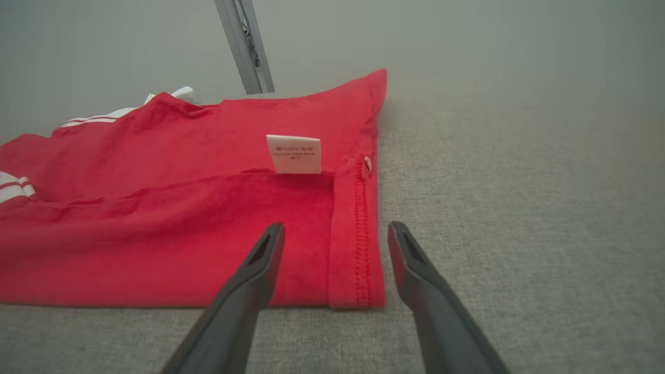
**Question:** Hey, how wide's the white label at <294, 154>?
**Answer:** 2.5 cm

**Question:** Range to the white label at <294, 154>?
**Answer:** 13.0 cm

